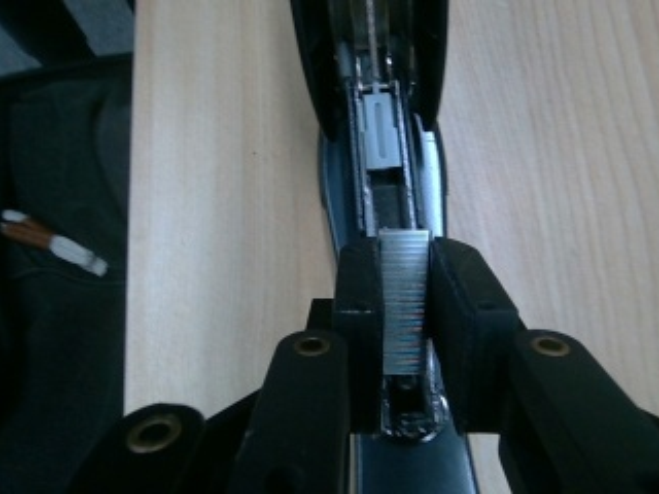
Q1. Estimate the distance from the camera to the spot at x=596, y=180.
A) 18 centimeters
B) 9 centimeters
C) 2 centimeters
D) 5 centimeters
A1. A)

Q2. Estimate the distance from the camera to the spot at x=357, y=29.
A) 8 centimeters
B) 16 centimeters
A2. B)

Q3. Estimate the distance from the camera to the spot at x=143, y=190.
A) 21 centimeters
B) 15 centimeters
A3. A)

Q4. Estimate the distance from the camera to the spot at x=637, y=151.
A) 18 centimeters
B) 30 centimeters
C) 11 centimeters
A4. A)

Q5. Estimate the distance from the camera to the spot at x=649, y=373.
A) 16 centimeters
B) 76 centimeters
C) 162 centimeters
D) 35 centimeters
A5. A)

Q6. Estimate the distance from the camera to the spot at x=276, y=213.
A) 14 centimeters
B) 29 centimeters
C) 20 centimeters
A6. C)

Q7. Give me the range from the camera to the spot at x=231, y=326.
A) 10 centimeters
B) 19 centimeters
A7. B)

